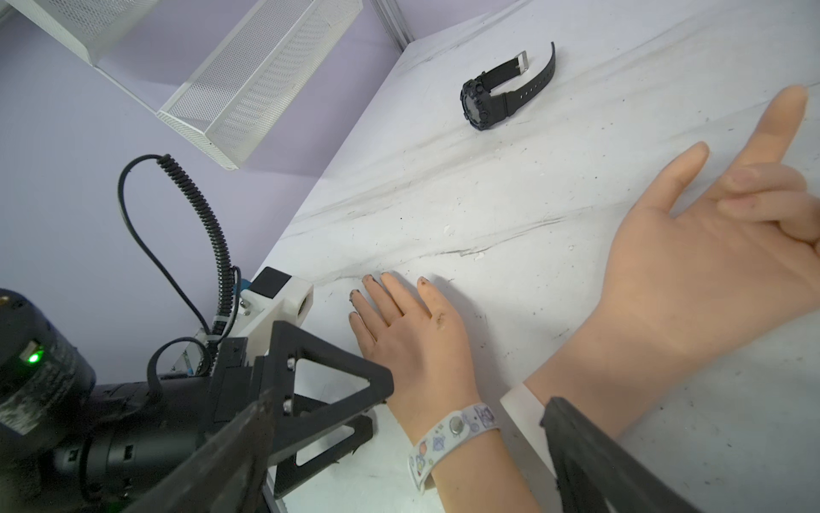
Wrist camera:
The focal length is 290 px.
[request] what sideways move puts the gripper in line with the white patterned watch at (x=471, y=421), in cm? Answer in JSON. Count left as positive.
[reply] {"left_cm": -4}
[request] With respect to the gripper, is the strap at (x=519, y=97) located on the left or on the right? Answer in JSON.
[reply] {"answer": "right"}
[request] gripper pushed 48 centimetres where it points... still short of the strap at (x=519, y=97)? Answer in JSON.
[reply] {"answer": false}
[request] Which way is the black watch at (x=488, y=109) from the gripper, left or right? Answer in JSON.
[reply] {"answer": "right"}
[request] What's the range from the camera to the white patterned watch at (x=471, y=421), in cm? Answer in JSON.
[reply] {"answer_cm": 17}
